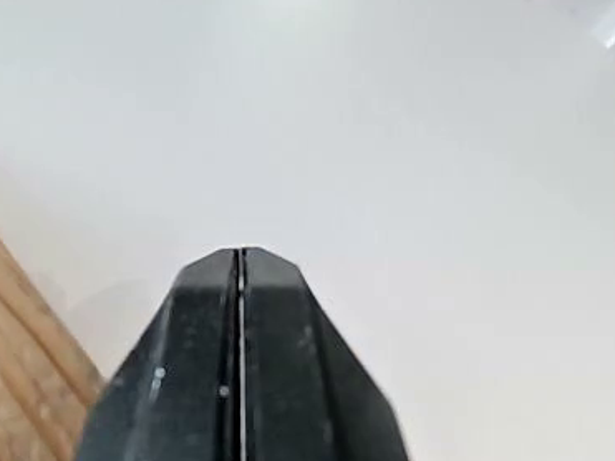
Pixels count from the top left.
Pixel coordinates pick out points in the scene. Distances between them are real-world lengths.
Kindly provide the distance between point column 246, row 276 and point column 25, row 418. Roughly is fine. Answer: ~52 millimeters.
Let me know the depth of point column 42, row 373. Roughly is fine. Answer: ~97 millimeters.
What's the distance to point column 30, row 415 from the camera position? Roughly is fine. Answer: ~91 millimeters.
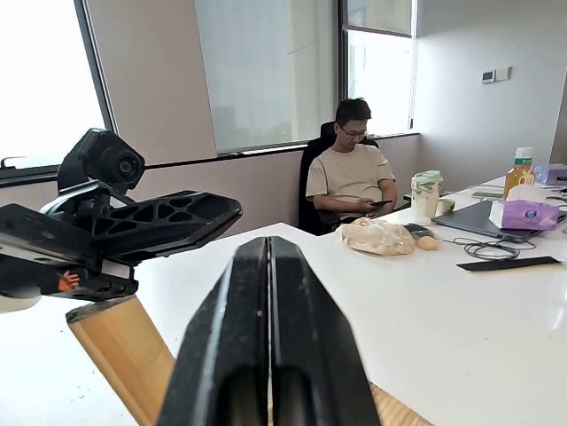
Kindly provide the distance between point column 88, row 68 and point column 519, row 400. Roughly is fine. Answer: ~1647 millimeters.
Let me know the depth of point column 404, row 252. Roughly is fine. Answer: ~571 millimeters.
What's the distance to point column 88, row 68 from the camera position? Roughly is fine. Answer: ~1169 millimeters.
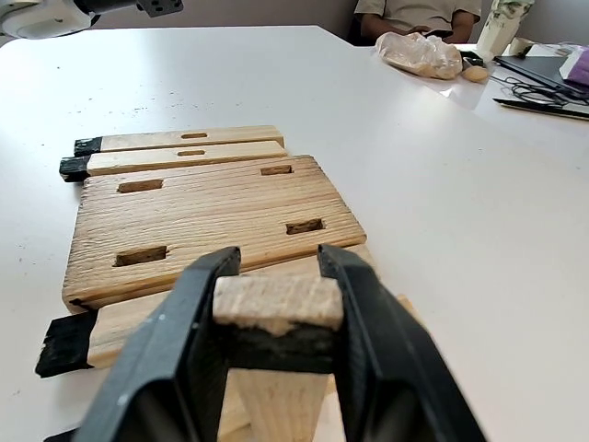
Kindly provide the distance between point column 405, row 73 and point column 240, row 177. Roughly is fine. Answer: ~510 millimeters.
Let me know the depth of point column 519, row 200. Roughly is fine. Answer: ~316 millimeters.
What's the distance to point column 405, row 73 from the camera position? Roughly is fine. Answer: ~574 millimeters.
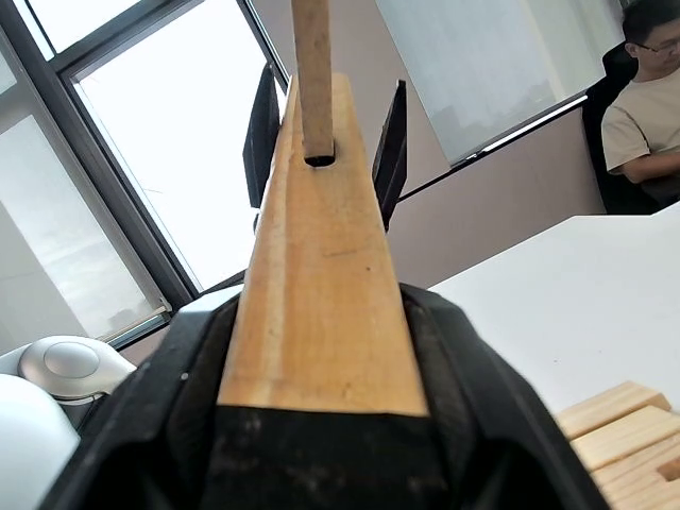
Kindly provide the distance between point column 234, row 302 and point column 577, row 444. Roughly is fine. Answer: ~364 millimeters.
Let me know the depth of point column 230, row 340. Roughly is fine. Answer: ~73 millimeters.
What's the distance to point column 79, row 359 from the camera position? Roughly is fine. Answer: ~294 millimeters.
